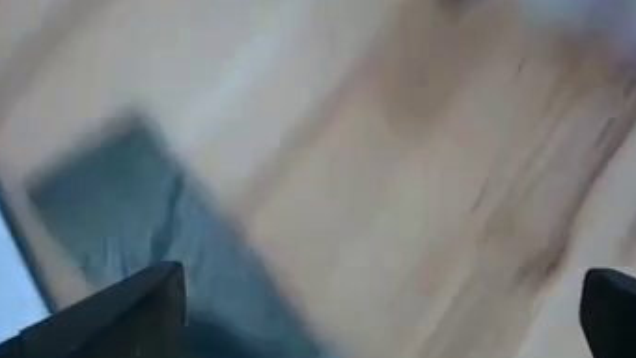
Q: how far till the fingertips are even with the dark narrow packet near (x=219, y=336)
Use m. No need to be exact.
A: 0.13 m
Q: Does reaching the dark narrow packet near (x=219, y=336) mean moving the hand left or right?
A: left
